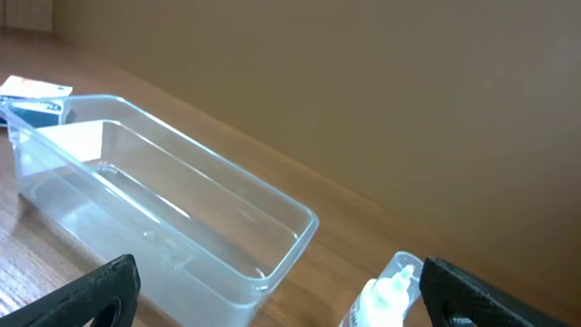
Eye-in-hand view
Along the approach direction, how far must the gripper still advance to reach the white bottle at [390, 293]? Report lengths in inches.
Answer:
3.5 in
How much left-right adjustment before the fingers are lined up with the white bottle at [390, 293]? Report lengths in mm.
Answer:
77 mm to the right
